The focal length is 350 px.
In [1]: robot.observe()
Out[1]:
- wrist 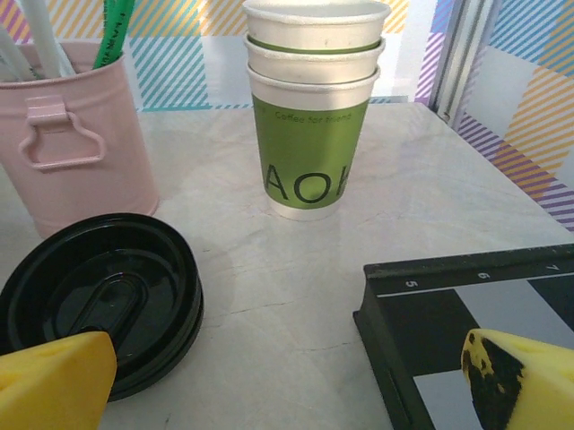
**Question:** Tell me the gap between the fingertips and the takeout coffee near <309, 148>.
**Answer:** 15.9 cm

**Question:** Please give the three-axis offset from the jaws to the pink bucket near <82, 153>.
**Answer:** 12.4 cm to the left; 1.3 cm up; 13.9 cm forward

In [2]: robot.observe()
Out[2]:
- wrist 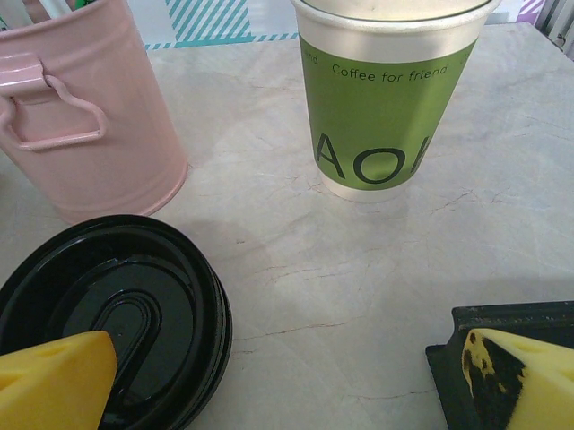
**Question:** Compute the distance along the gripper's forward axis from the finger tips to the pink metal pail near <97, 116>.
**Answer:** 9.4 cm

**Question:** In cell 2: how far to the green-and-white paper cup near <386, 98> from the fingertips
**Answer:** 11.3 cm

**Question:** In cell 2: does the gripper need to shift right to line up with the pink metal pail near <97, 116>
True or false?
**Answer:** false

